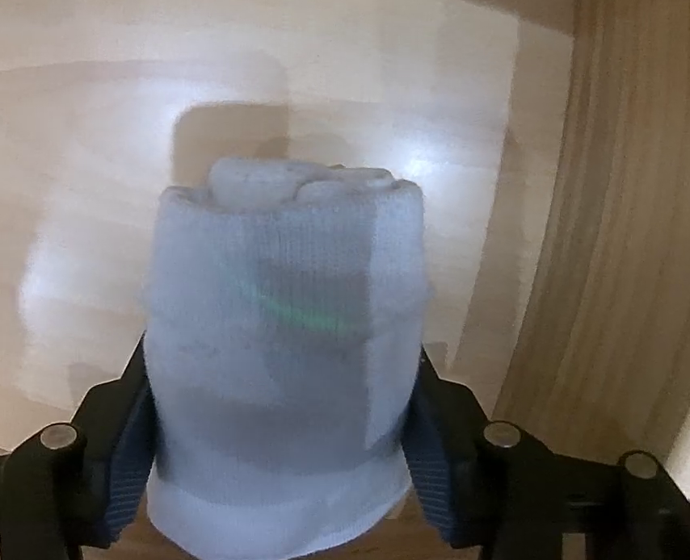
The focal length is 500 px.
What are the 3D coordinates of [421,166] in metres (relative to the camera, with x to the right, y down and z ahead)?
(0.019, -0.027, 0.119)

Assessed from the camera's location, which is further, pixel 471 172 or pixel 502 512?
pixel 471 172

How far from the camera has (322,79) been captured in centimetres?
11.0

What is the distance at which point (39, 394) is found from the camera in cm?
11.9

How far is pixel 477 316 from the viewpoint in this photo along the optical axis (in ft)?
0.434

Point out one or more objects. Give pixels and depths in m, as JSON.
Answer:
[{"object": "rolled pale underwear", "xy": [286, 351], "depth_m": 0.087}]

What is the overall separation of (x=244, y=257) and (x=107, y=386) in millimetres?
42

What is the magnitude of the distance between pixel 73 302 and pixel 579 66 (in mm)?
147

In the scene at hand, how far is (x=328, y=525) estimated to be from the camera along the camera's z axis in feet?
0.346

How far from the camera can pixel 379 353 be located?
0.304 ft

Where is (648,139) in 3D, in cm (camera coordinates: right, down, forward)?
(6.4, -2.6, 8.7)

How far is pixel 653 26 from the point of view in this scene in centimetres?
8.2

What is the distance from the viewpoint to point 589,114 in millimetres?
110

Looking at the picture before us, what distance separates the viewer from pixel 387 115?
4.51 inches

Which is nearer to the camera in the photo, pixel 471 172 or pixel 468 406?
pixel 468 406

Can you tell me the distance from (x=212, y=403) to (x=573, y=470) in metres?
0.068

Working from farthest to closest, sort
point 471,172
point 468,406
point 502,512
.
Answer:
point 471,172 → point 468,406 → point 502,512

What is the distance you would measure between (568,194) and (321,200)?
7.3cm
